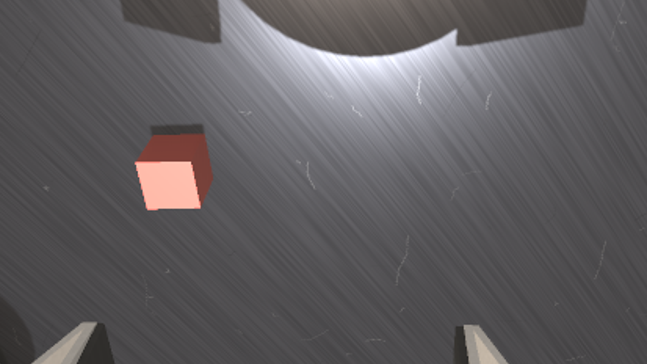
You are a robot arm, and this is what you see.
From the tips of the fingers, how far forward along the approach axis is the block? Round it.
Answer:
~9cm.
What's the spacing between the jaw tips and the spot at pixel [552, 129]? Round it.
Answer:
~13cm.
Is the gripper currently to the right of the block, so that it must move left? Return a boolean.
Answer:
True
